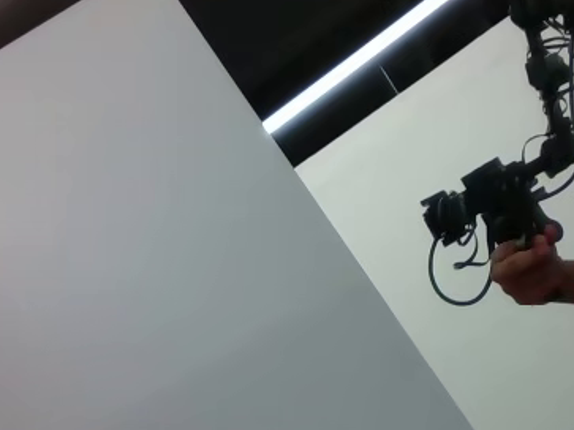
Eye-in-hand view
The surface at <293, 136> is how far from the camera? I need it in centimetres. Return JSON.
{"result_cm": 431.8}
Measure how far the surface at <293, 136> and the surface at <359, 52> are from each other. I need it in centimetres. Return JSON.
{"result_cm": 46.9}
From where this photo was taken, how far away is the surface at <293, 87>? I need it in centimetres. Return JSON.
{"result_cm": 451.9}
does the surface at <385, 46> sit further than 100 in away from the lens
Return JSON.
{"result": true}
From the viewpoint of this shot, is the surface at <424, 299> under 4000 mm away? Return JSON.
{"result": true}
